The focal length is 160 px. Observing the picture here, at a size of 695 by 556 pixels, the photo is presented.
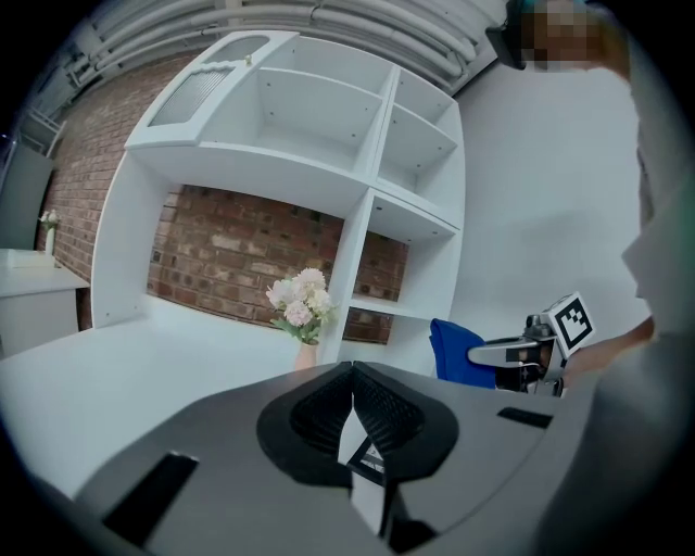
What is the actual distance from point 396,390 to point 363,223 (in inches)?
12.40

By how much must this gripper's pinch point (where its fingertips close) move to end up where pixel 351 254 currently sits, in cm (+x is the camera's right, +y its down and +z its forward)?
(-0.9, -10.8, 24.1)

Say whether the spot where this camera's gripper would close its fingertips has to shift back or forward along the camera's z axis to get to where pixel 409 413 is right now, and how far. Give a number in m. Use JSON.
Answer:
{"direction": "back", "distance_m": 0.053}

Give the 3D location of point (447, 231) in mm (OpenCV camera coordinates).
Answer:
(268, -135, 409)

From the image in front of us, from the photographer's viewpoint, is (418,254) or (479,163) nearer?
(418,254)

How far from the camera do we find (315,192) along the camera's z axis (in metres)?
0.405

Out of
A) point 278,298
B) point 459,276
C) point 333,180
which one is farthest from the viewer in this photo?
point 459,276

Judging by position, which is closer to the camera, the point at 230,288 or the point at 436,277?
the point at 436,277

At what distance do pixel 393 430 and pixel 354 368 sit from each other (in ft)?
0.153

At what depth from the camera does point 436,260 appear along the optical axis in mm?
470

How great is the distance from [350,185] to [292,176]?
14.0cm

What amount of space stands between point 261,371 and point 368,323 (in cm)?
45.8

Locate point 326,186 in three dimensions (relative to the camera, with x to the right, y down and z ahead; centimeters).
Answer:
(-6.1, -22.8, 36.2)

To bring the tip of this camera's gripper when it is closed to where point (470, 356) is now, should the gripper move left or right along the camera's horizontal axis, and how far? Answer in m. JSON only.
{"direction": "right", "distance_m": 0.175}

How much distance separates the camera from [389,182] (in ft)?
1.112

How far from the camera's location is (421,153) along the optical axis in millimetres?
505

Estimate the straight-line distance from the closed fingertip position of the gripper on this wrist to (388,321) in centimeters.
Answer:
64.2

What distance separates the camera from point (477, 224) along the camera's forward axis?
26.67 inches

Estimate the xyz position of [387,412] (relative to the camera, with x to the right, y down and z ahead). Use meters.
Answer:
(0.018, 0.068, 0.070)

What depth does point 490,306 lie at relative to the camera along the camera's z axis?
1.861 feet

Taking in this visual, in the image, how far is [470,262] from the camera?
69.3cm

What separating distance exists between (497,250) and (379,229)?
54.3cm

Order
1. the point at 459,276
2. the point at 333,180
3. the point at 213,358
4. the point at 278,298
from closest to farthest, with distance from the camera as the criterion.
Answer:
the point at 278,298
the point at 333,180
the point at 213,358
the point at 459,276

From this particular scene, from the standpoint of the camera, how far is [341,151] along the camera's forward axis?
0.540 meters

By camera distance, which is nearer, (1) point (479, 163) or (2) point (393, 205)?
(2) point (393, 205)

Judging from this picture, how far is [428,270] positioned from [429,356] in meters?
0.260

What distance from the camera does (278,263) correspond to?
574 mm
